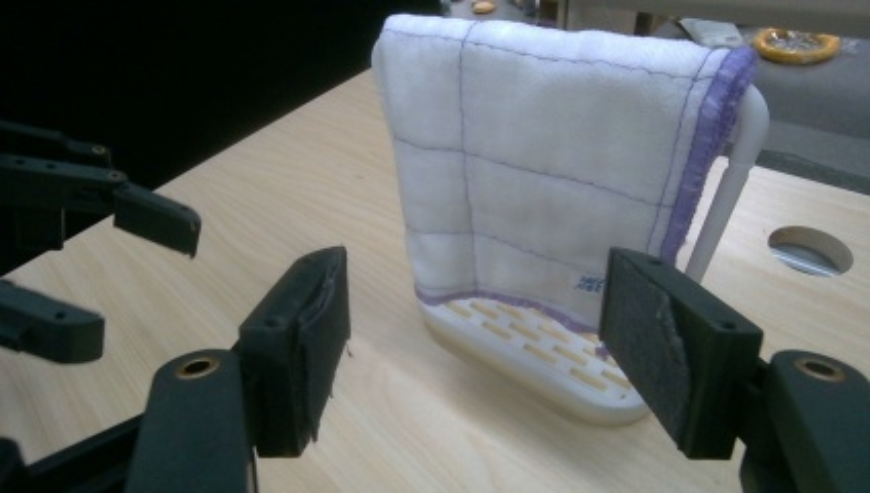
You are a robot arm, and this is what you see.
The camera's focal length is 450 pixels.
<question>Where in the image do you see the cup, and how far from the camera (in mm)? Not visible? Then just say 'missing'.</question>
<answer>missing</answer>
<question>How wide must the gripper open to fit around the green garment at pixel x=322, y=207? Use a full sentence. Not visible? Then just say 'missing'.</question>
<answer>missing</answer>
